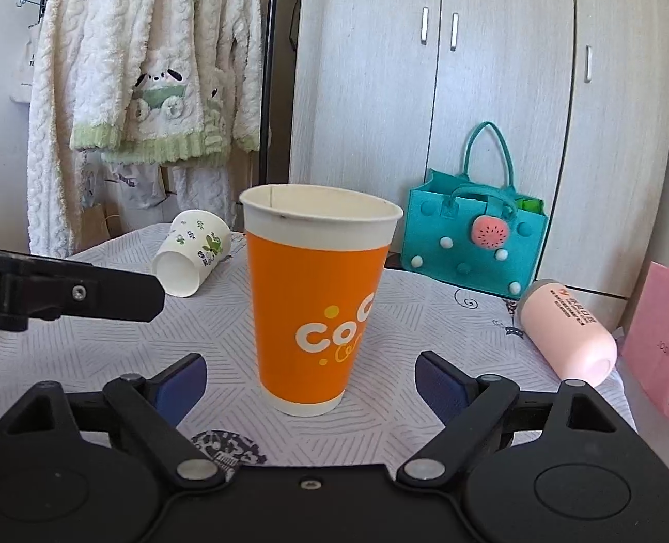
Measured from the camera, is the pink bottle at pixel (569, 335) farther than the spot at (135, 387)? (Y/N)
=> Y
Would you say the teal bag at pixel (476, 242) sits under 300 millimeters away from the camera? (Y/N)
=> N
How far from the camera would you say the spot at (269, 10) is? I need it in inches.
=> It's about 24.3 inches away.
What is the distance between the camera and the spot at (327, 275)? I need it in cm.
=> 19.1 centimeters, roughly.
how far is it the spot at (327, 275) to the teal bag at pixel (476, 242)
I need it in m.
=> I'd say 0.604 meters.
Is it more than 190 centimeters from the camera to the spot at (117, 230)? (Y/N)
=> N
